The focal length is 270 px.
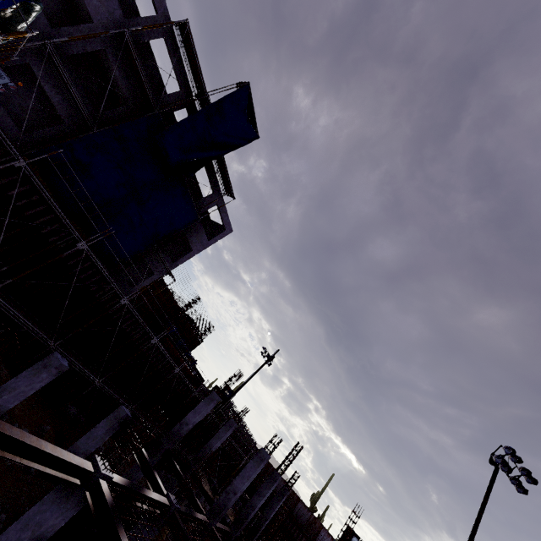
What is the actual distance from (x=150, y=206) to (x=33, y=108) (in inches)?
359

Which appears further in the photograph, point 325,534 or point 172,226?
point 325,534

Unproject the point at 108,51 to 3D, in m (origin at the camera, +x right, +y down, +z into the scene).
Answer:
(-9.50, -12.83, 15.88)

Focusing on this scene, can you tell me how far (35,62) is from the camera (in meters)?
14.1

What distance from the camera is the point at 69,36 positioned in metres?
14.6

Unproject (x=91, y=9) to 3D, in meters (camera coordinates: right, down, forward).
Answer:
(-9.74, -14.20, 14.73)

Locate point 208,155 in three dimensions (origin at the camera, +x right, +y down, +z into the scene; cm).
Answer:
(-468, -869, 2038)

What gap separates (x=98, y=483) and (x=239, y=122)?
2243 cm

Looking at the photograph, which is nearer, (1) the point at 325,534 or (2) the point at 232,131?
(2) the point at 232,131

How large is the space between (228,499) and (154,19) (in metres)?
28.2

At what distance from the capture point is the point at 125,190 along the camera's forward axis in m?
17.8

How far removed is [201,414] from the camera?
1792 cm

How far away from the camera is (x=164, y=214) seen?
66.6 feet

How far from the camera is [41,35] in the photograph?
13852 millimetres

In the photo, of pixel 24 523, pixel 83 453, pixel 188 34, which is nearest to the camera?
pixel 24 523

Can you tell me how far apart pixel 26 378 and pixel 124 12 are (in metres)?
23.5

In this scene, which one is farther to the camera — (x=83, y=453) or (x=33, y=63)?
(x=33, y=63)

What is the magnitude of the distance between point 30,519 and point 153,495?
3968mm

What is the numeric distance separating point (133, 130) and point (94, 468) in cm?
1732

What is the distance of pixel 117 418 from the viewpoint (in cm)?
1328

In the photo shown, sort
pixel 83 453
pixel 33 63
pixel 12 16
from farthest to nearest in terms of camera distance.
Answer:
pixel 33 63
pixel 83 453
pixel 12 16

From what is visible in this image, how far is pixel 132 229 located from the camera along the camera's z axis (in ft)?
62.6

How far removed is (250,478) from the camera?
1486 cm
